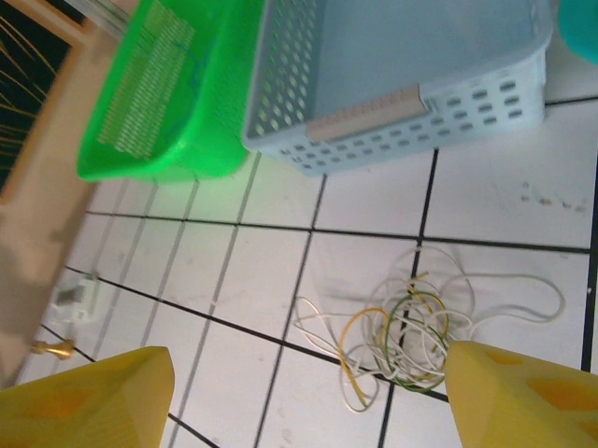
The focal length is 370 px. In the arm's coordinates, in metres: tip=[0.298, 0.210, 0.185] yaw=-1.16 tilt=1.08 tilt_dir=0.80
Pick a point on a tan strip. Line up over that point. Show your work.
Tan strip: at (364, 117)
Spot straight below the gripper: (476, 397)
Error right in the image ≈ -0.010 m
Error up in the image ≈ 0.155 m
Image right, in the arm's axes = (cos(yaw), sin(yaw)) = (cos(-1.16), sin(-1.16)) = (0.399, -0.917)
Image up, in the arm's axes = (-sin(yaw), cos(yaw)) = (0.917, 0.399)
Move = error right × image right + error up × image up = -0.010 × (0.399, -0.917) + 0.155 × (0.917, 0.399) = (0.138, 0.071) m
Goal = tip + move = (0.298, 0.210) + (0.138, 0.071) = (0.436, 0.281) m
Length of the move = √(0.138² + 0.071²) = 0.155 m
Lined up before moving (within 0.02 m)? 0.155 ≥ 0.02, so no
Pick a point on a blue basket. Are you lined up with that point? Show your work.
Blue basket: at (486, 89)
Spot straight below the gripper: (476, 397)
Error right in the image ≈ 0.057 m
Error up in the image ≈ 0.155 m
Image right, in the arm's axes = (cos(yaw), sin(yaw)) = (cos(-1.16), sin(-1.16)) = (0.399, -0.917)
Image up, in the arm's axes = (-sin(yaw), cos(yaw)) = (0.917, 0.399)
Move = error right × image right + error up × image up = 0.057 × (0.399, -0.917) + 0.155 × (0.917, 0.399) = (0.165, 0.010) m
Goal = tip + move = (0.298, 0.210) + (0.165, 0.010) = (0.463, 0.220) m
Length of the move = √(0.165² + 0.010²) = 0.165 m
Lined up (within 0.02 m)? 0.165 ≥ 0.02, so no
